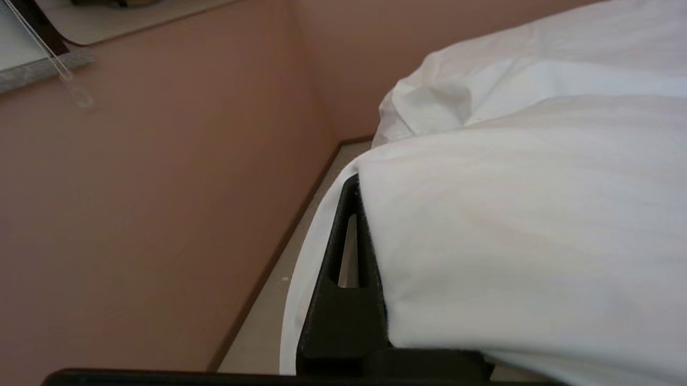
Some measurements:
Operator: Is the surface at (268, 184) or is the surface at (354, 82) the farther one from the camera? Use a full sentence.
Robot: Of the surface at (268, 184) and the surface at (354, 82), the camera is farther from the surface at (354, 82).
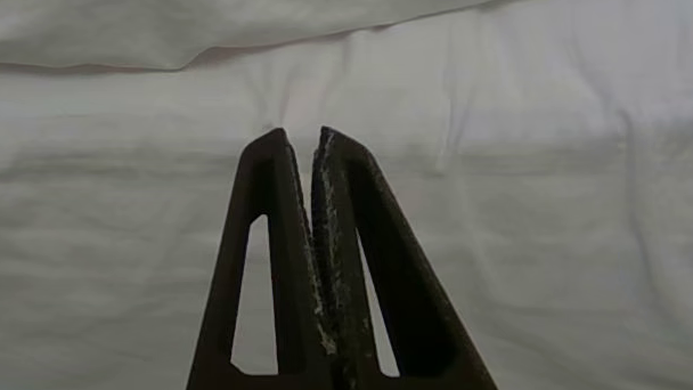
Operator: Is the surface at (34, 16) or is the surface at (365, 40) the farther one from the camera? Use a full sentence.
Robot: Of the surface at (34, 16) and the surface at (365, 40), the camera is farther from the surface at (365, 40).
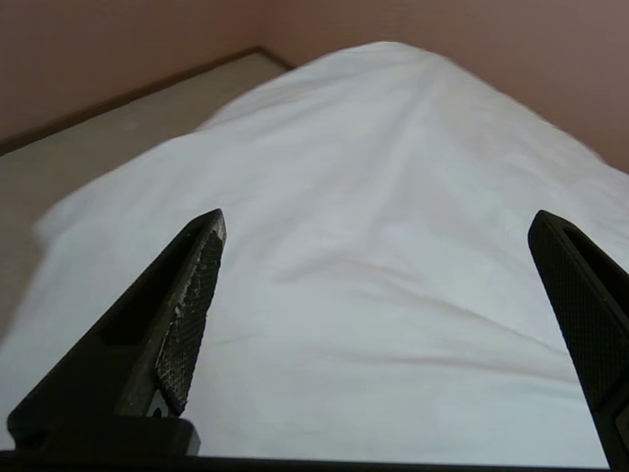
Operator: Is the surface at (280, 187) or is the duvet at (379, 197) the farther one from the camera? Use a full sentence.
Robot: Of the surface at (280, 187) and the duvet at (379, 197), the camera is farther from the duvet at (379, 197).
